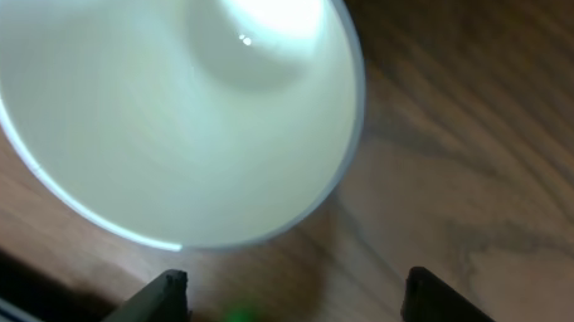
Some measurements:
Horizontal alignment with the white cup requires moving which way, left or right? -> Left
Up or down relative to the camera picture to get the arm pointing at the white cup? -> Up
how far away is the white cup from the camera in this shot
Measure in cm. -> Roughly 15.0 centimetres
